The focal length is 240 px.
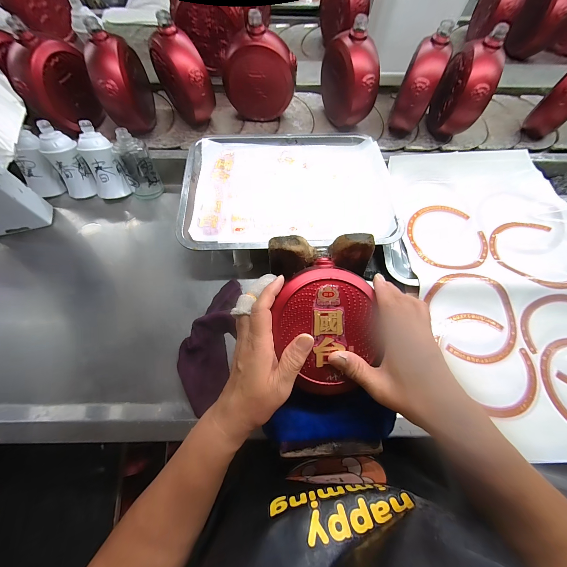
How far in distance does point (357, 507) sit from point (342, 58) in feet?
2.08

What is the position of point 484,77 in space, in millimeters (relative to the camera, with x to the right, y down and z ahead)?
(337, -346, 409)

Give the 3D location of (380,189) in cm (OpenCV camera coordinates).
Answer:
(16.4, -15.9, 41.0)

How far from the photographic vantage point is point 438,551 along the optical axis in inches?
6.44

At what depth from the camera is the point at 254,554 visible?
188 mm

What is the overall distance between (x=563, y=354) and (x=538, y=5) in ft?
2.68

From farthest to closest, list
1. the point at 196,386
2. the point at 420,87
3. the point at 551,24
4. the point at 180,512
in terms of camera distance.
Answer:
1. the point at 551,24
2. the point at 420,87
3. the point at 196,386
4. the point at 180,512

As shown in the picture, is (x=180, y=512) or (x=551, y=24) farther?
(x=551, y=24)

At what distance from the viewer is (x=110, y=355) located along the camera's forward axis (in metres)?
0.62

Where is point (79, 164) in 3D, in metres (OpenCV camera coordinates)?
(-0.374, -0.218, 0.444)

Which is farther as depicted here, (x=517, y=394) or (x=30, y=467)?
(x=30, y=467)

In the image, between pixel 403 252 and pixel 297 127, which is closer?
pixel 403 252

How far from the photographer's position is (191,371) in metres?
0.33

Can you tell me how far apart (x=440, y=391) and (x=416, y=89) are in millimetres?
495

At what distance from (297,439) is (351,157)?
0.46 metres

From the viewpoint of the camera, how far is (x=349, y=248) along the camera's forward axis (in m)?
0.28

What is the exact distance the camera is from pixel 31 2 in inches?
21.53

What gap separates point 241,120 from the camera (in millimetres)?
535

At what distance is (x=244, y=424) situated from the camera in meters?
0.23

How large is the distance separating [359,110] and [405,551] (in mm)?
590

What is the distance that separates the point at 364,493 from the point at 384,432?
0.08 metres

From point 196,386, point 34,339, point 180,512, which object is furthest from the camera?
point 34,339

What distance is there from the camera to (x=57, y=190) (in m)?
0.48
